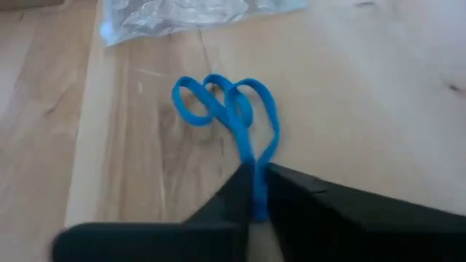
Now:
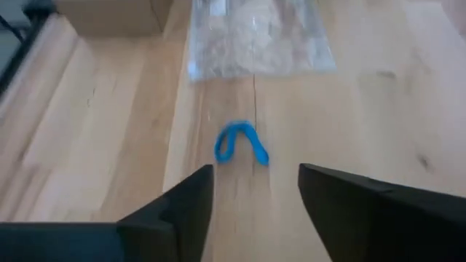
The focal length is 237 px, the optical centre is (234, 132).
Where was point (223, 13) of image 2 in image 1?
out of view
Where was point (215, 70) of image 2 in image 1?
[142, 28]
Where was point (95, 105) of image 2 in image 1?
out of view
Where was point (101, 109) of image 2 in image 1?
out of view
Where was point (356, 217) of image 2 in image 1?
on the gripper
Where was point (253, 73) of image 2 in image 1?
[198, 27]
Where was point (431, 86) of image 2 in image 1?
out of view
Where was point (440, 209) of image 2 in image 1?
on the gripper
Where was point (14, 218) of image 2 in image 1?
out of view
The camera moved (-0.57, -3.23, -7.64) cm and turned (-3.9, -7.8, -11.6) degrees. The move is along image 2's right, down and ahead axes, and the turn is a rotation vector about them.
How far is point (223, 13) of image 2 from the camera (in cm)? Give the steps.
In image 1: out of view, so can't triangulate
Estimated depth ≈ 29.3 cm
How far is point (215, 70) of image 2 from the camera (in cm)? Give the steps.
In image 1: (142, 28)
Lens distortion: small
With the camera's turn undone = (142, 28) rotated by (3.9, 7.8, 11.6) degrees = (199, -1)
Parallax in y = -1 − 70 = -71 px
Pixels from centre = -1 − 132 = -133 px
Depth = (focal length × move down − pixels from centre × move ahead) / parallax = (237 × (-3.23) − (-133) × (-7.64)) / (-71) = (-765.51 − 1016.12) / (-71) = -1781.63 / (-71) = 25.1 cm
